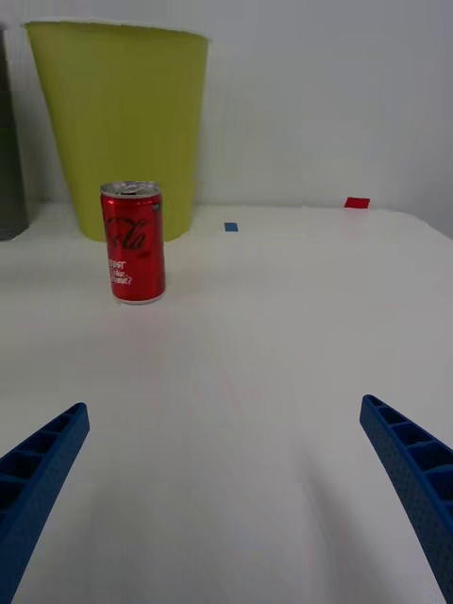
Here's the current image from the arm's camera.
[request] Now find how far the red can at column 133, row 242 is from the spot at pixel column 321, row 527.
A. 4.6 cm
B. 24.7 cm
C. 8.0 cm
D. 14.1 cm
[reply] B. 24.7 cm
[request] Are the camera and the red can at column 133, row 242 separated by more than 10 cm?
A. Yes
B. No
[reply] A. Yes
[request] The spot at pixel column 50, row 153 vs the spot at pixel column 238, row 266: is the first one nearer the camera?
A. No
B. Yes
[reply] A. No
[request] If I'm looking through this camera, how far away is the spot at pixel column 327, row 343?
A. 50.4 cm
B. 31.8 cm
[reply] B. 31.8 cm
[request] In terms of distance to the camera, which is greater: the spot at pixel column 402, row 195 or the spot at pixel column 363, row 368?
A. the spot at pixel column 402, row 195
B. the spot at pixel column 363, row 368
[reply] A. the spot at pixel column 402, row 195
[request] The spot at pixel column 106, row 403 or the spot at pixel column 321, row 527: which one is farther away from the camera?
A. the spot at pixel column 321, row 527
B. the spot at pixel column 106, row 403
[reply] B. the spot at pixel column 106, row 403
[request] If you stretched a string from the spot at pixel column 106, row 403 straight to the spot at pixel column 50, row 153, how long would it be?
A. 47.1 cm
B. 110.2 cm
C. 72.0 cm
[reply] A. 47.1 cm
